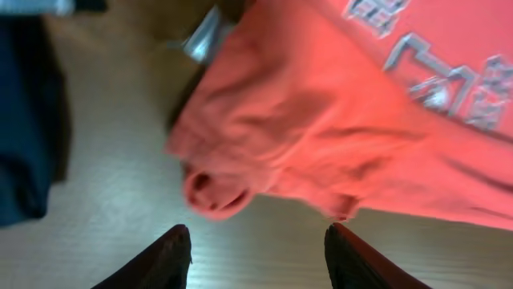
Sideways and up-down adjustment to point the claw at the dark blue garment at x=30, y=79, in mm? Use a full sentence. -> In the wrist camera view, aligning the jaws with the dark blue garment takes a move of 115 millimetres to the left and 45 millimetres up.
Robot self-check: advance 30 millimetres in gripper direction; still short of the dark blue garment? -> yes
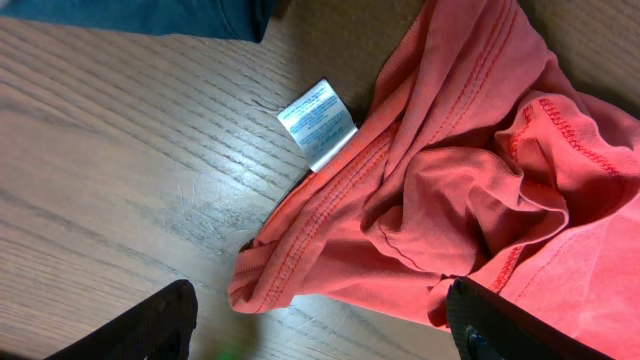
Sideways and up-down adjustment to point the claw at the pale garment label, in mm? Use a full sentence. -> In the wrist camera view, aligning the jaws with the pale garment label takes a move of 3 millimetres to the left and 25 millimetres up.
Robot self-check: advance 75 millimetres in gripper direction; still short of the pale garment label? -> yes
